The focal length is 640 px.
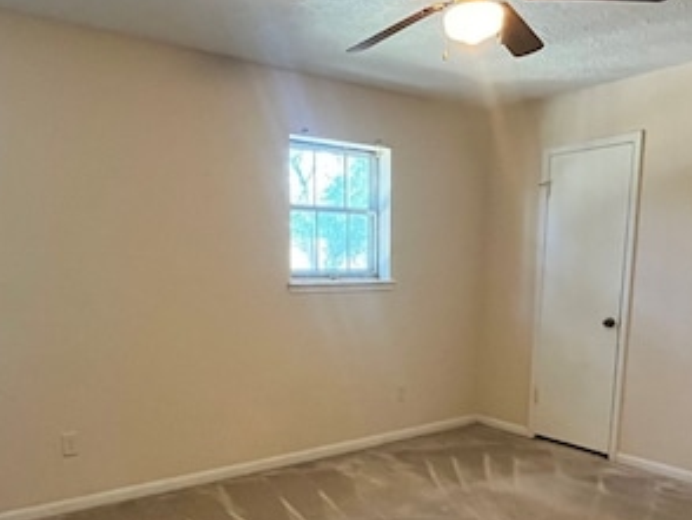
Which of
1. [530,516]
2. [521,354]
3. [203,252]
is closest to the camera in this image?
[530,516]

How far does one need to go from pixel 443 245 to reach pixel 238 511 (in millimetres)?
2474

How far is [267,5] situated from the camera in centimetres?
307

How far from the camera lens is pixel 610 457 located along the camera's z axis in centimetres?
402

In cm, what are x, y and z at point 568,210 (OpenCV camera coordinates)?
(152, -30, 445)

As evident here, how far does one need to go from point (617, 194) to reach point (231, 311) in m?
2.51

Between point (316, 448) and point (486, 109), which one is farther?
point (486, 109)

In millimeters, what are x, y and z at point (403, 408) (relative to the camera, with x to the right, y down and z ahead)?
(429, 1109, 4591)

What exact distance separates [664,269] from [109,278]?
10.4ft

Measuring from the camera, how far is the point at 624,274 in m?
4.06

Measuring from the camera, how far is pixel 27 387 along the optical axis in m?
3.16

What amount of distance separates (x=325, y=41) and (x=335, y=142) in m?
0.83

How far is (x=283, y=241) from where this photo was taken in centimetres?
399

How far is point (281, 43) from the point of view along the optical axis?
3.57m

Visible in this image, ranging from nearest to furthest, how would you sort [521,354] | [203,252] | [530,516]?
[530,516] < [203,252] < [521,354]

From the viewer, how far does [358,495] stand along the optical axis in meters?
3.44

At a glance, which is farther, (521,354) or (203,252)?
(521,354)

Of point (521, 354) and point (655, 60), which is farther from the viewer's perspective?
point (521, 354)

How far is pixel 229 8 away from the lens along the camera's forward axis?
3.11 meters

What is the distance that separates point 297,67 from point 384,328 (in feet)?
5.72

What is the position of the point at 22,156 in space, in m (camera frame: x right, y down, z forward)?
(-1.50, -0.45, 3.17)

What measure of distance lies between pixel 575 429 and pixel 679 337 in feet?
3.18

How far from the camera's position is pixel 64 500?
3.22 m
